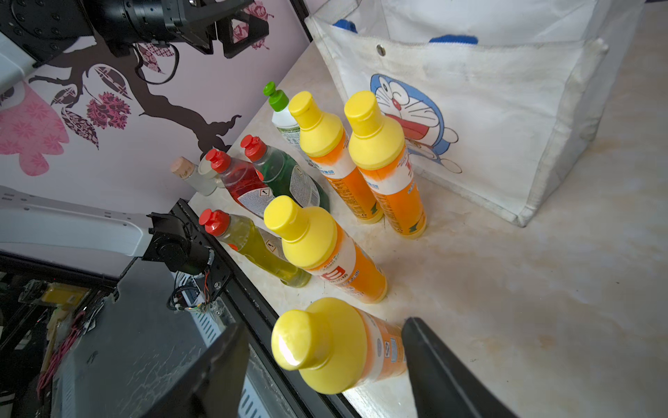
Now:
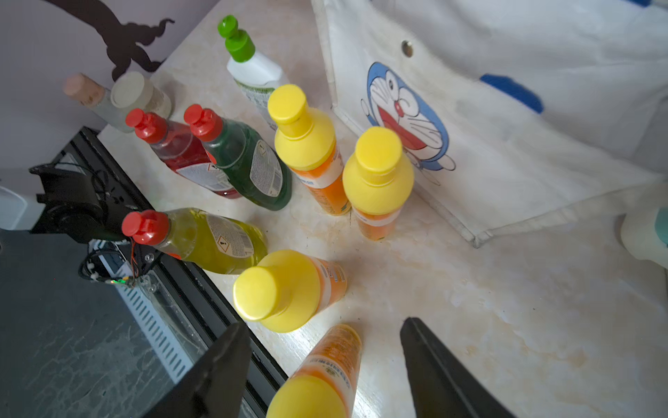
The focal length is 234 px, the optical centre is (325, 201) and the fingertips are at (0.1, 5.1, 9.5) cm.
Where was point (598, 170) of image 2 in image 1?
[544, 68]
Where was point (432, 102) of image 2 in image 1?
[411, 81]
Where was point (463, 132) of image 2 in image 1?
[443, 95]
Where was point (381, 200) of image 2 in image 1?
[377, 149]
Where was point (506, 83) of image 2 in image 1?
[447, 37]
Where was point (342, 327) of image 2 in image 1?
[388, 326]
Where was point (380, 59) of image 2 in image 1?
[371, 70]
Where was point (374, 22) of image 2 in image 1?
[358, 44]
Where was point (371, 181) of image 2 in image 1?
[360, 133]
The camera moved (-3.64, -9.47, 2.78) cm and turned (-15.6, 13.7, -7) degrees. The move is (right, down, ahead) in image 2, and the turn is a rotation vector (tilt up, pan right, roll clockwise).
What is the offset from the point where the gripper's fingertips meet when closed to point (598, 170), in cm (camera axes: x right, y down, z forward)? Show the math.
Same point in image 1: (544, 68)
Lens distortion: small
With the camera's turn undone = (544, 68) rotated by (15.6, -13.7, 7) degrees = (501, 32)
Parallax in y = 32 − 170 = -138 px
Pixels from centre = 32 − 201 = -169 px
Depth = (focal length × move down − pixels from centre × move ahead) ÷ parallax = (234 × (-9.47) − (-169) × 2.78) ÷ (-138) = (-2215.98 − (-469.82)) ÷ (-138) = -1746.16 ÷ (-138) = 12.7 cm
Right of the camera ≈ 14.9 cm
Down from the camera ≈ -1.5 cm
Offset = (right, down, depth) − fingertips = (14.9, -1.5, 12.7) − (0.1, 5.1, 9.5) = (14.8, -6.6, 3.2) cm
If I closed now, would that point be between the fingertips? no
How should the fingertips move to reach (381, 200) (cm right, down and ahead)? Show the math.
Same point in image 1: (377, 149)
Lens distortion: small
With the camera's turn undone = (377, 149) rotated by (15.6, -13.7, 7) degrees = (333, 83)
Parallax in y = 83 − 200 = -117 px
Pixels from centre = 83 − 201 = -118 px
Depth = (focal length × move down − pixels from centre × move ahead) ÷ parallax = (234 × (-9.47) − (-118) × 2.78) ÷ (-117) = (-2215.98 − (-328.04)) ÷ (-117) = -1887.94 ÷ (-117) = 16.1 cm
Right of the camera = (x − centre x) × depth ÷ focal length = (381 − 325) × 16.1 ÷ 234 = 3.9 cm
Down from the camera = (y − centre y) × depth ÷ focal length = (200 − 201) × 16.1 ÷ 234 = -0.1 cm
Offset = (right, down, depth) − fingertips = (3.9, -0.1, 16.1) − (0.1, 5.1, 9.5) = (3.8, -5.2, 6.6) cm
If I closed now, would that point be between the fingertips? no
